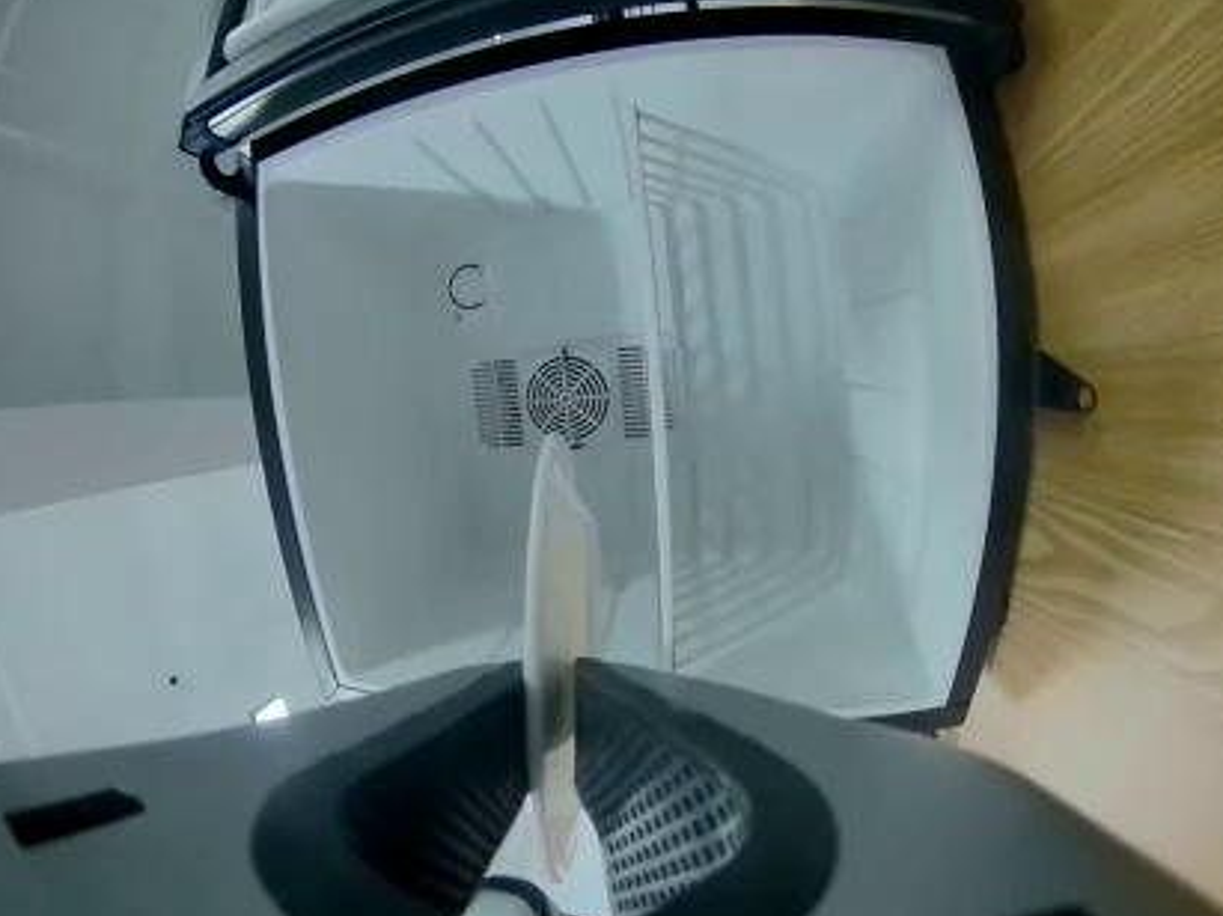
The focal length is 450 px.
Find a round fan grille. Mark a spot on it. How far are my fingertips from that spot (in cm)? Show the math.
Where the fingertips would meet: at (527, 662), depth ≈ 10.7 cm
Round fan grille: at (560, 400), depth ≈ 42.1 cm
Forward = object depth − fingertip depth = 42.1 − 10.7 = 31.4 cm
Right of the fingertips ≈ 1.3 cm
Down from the fingertips ≈ -10.2 cm
Distance = √(forward² + right² + down²) = √(31.4² + 1.3² + (-10.2)²) = 33.0 cm
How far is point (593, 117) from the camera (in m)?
0.231
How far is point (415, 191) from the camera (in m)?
0.298
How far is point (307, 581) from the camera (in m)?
0.282
